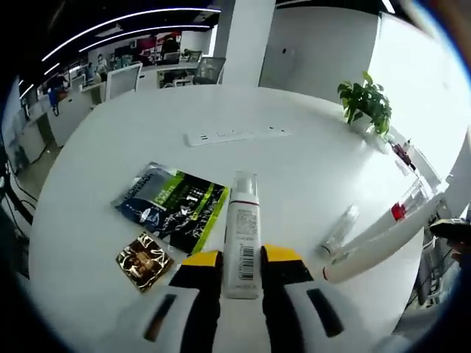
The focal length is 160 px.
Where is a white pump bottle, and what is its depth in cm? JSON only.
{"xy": [242, 243], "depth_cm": 10.6}
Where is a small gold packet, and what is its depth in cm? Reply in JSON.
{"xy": [144, 261], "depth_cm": 14.2}
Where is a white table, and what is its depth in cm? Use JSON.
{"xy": [309, 169], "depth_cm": 31.7}
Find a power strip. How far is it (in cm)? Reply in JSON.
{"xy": [235, 135], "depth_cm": 36.7}
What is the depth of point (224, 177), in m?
0.26
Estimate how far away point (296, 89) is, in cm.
245.2
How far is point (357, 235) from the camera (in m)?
0.21
